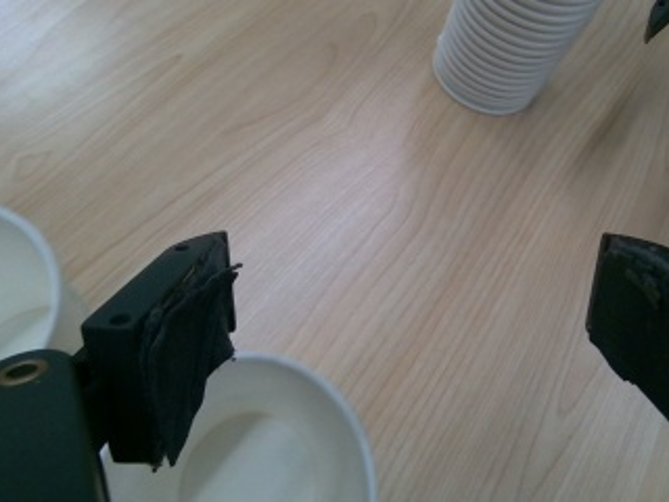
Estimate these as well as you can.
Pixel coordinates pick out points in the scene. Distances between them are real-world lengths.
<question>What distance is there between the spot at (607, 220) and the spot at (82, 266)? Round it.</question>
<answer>28 cm</answer>
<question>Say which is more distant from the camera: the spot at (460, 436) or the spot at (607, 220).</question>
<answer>The spot at (607, 220)</answer>
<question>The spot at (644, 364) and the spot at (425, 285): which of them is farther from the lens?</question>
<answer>The spot at (425, 285)</answer>
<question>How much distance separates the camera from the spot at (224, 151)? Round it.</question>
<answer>25 cm</answer>
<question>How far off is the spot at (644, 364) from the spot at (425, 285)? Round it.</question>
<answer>15 cm</answer>
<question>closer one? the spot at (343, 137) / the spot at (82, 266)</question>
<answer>The spot at (82, 266)</answer>
